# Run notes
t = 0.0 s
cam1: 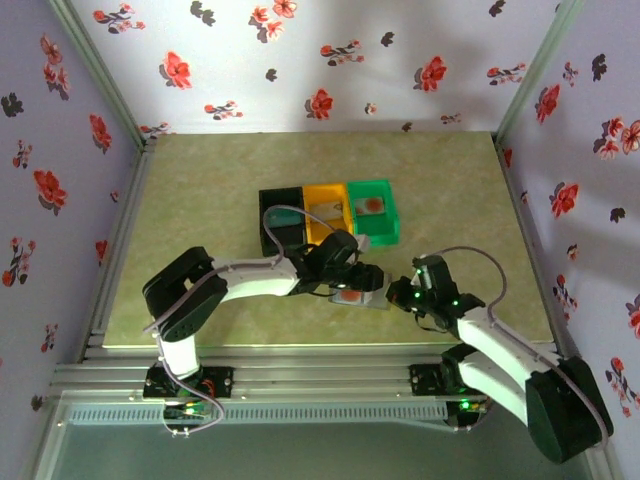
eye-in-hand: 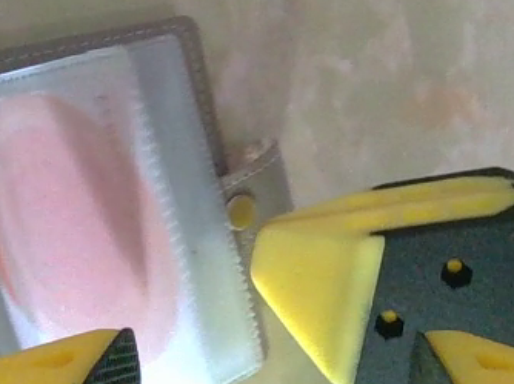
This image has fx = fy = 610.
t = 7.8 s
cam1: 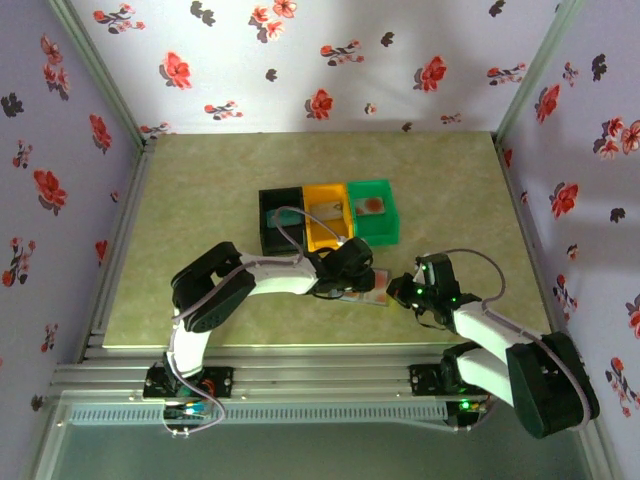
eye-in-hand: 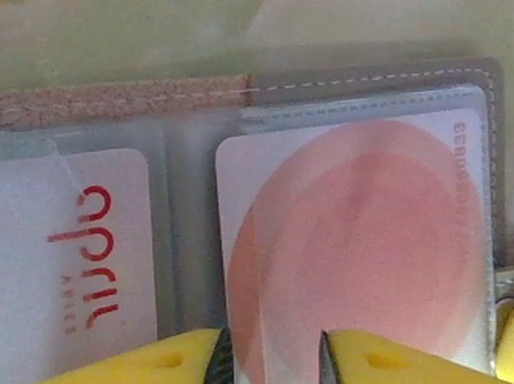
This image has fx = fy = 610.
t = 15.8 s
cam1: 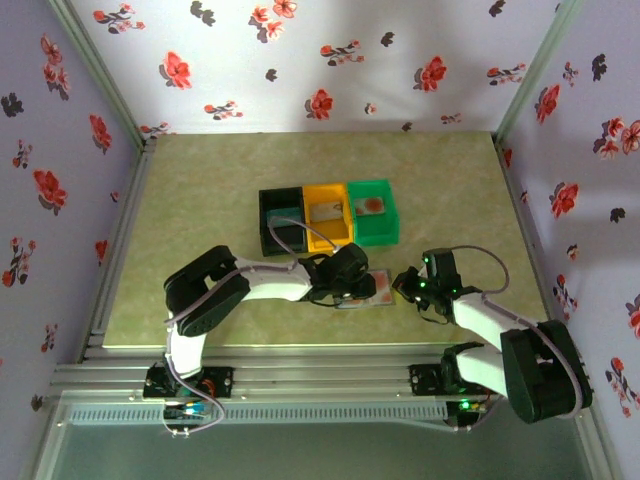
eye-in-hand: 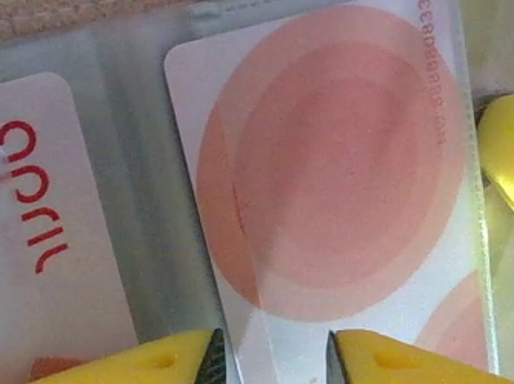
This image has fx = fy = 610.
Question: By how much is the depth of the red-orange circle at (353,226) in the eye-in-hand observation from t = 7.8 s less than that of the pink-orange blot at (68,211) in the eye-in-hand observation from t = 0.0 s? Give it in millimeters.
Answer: 34 mm

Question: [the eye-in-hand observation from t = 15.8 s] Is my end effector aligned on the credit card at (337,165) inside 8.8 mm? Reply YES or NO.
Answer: NO

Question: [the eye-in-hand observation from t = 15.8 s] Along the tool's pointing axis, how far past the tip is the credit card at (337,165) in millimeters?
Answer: roughly 19 mm

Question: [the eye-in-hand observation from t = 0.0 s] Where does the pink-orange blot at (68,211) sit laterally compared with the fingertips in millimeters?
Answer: left 47 mm

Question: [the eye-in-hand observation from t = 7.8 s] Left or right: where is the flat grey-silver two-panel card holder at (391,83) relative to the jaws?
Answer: right

